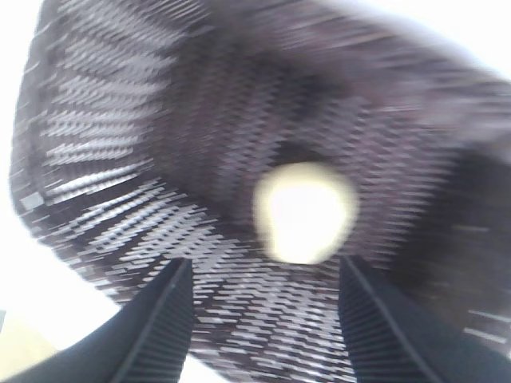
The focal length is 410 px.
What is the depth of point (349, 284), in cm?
10.8
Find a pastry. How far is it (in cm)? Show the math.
Location: (303, 211)
Edge pixels: (253, 212), (358, 212)
Apparent size = 358 − 253 = 105 px
Actual size ≈ 6.8 cm
Distance from the camera = focal length × actual size ÷ apparent size = 410 × 6.8 ÷ 105 = 26.6 cm
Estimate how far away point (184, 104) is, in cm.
27.6
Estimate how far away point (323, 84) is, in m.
0.25
